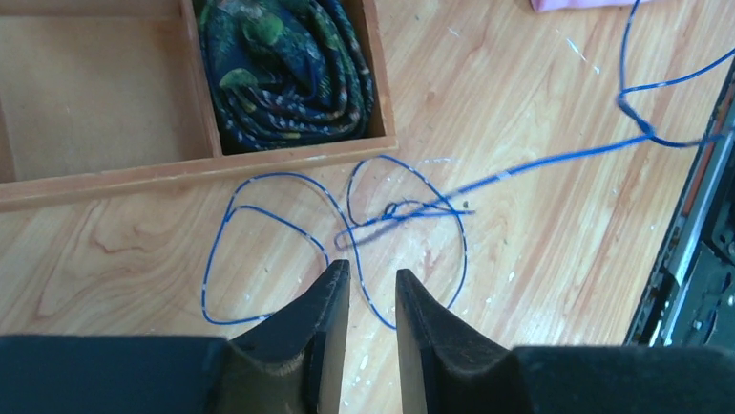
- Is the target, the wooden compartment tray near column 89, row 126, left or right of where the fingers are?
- Left
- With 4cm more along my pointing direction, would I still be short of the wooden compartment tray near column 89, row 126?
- Yes
